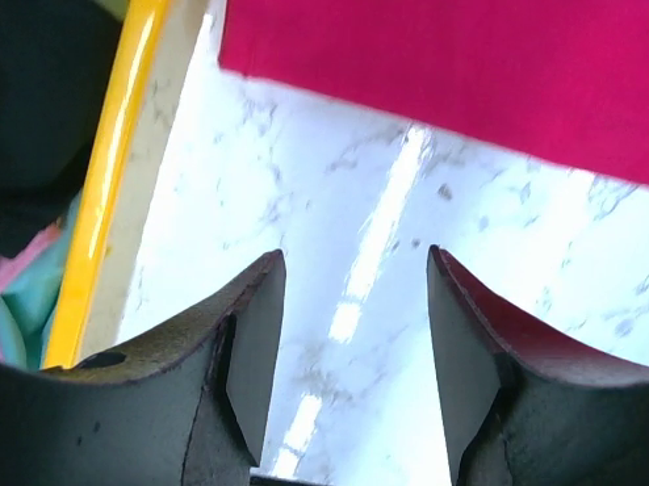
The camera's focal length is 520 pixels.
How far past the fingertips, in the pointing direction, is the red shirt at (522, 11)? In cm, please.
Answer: 15.7 centimeters
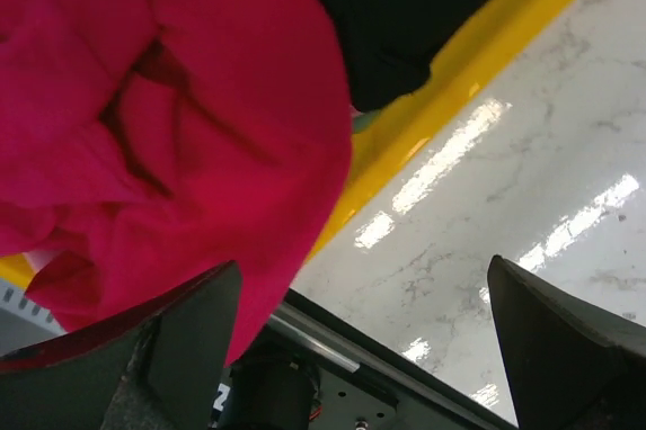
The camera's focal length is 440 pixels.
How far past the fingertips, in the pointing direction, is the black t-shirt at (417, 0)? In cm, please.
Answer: 7.7 centimeters
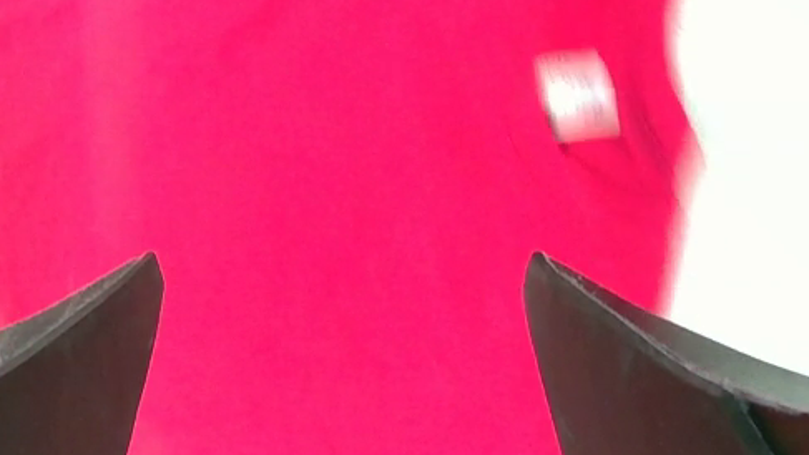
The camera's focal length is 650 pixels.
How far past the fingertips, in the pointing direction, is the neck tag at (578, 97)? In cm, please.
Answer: 14.6 centimeters
